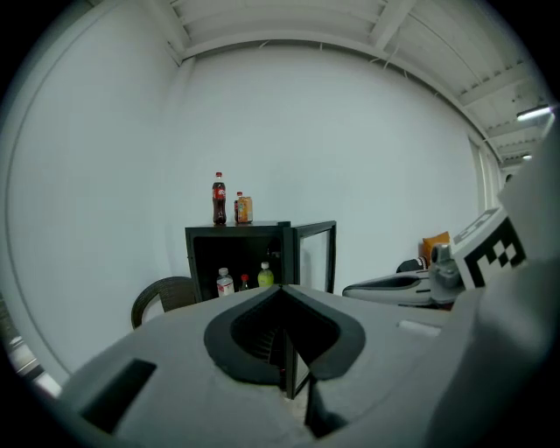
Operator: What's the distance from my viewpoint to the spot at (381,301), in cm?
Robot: 9.7
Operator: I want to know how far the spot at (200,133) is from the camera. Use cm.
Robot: 77.0
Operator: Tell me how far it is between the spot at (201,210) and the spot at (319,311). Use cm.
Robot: 91.8
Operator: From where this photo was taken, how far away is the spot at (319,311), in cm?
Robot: 6.6
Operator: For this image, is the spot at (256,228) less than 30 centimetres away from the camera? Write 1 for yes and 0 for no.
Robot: 0
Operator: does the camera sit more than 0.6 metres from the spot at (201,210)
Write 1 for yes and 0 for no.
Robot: 1
